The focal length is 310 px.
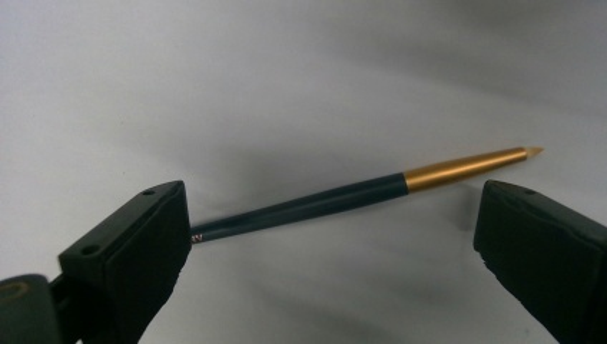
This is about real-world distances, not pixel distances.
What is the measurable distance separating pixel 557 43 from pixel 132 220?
0.394 feet

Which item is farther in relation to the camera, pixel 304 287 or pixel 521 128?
pixel 304 287

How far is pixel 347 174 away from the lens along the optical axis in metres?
0.105

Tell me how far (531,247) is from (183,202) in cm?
8.3

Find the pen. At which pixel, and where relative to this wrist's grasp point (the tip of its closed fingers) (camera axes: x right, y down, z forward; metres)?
[344,195], offset (0.005, 0.001, -0.010)

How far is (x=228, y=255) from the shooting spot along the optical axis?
0.385 ft

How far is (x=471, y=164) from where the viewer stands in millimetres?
95

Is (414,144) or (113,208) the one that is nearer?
(414,144)

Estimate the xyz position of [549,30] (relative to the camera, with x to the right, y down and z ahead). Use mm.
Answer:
(71, -40, 89)

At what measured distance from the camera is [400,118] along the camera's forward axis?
0.099 metres

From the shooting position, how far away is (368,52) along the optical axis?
0.097 meters

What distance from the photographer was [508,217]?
74 millimetres

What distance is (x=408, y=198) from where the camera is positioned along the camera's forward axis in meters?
0.104

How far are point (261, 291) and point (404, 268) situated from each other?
0.176 feet

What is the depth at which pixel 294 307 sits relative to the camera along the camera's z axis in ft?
0.387

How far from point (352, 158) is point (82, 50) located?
0.103 meters

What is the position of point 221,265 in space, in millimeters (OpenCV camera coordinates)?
(-31, 36, 119)
